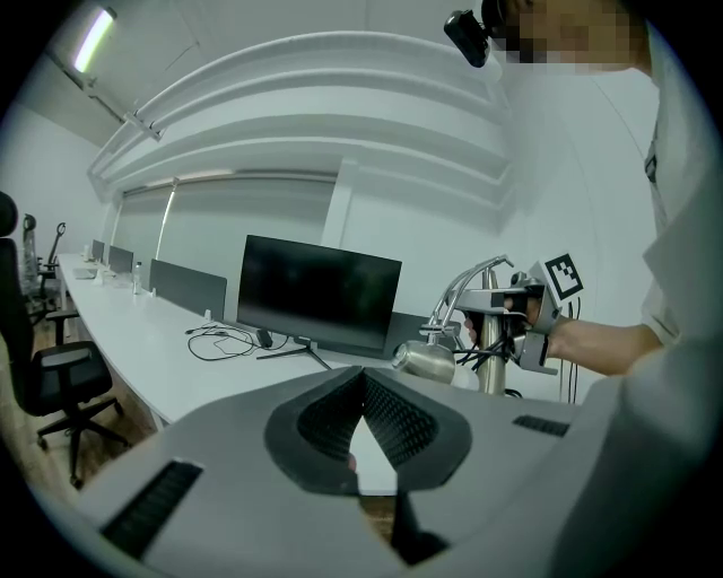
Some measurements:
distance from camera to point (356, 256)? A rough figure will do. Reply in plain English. Point (356, 256) has a depth from the camera of 60 cm.
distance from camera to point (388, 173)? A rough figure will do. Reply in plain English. Point (388, 173) has a depth from the camera of 83 cm.
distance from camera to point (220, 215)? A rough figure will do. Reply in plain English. Point (220, 215) has a depth from the camera of 102 cm.
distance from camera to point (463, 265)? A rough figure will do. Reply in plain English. Point (463, 265) has a depth from the camera of 84 cm.
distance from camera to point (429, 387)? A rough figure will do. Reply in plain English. Point (429, 387) has a depth from the camera of 7 cm.
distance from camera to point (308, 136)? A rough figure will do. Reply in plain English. Point (308, 136) has a depth from the camera of 83 cm.
